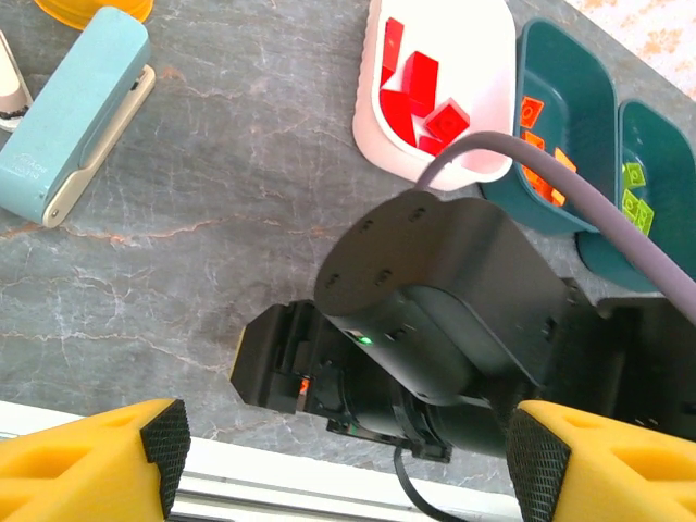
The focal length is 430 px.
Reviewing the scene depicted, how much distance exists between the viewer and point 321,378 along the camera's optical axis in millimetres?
223

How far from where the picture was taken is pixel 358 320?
135 millimetres

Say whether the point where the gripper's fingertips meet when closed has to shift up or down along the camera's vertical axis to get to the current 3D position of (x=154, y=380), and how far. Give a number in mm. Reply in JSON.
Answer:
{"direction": "down", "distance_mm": 50}

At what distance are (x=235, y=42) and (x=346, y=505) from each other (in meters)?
0.413

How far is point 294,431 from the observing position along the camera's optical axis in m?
0.338

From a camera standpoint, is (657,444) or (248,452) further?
(248,452)

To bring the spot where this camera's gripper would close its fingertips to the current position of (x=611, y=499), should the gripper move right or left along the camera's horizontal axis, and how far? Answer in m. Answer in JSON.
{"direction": "right", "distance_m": 0.037}

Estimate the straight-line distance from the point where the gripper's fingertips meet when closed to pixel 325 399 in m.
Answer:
0.136

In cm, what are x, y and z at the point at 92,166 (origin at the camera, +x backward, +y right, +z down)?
(-30.6, -18.0, -6.9)

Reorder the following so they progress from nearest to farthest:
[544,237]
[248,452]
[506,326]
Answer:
[506,326], [248,452], [544,237]

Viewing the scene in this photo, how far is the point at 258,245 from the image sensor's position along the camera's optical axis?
35.8 centimetres

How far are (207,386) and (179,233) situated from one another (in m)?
0.119

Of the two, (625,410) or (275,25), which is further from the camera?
(275,25)

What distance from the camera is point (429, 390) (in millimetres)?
154

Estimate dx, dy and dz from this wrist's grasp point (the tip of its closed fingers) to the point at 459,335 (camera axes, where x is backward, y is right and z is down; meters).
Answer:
(-0.036, 0.034, -0.012)

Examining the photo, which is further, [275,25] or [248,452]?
[275,25]

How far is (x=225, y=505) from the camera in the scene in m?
0.308

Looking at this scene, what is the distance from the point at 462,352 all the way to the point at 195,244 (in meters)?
0.255

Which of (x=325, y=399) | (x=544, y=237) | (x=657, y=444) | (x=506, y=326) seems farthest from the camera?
(x=544, y=237)

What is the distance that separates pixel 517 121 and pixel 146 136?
348mm

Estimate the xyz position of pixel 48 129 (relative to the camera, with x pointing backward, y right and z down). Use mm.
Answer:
(-260, -181, -81)

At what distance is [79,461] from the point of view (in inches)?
2.53

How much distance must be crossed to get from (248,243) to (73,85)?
15.9 cm

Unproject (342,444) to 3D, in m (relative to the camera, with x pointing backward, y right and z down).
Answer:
(-0.353, -0.001, 0.151)

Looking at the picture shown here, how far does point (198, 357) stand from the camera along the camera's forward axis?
32.0cm

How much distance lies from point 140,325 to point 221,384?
7.3cm

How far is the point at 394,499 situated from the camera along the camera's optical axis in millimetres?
363
